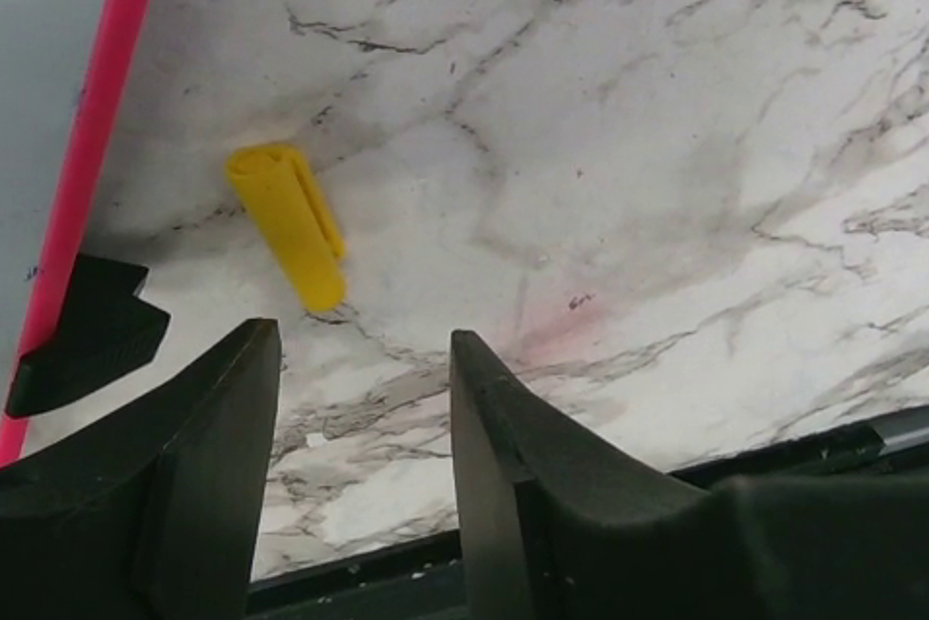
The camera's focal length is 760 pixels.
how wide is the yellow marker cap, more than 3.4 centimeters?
nope
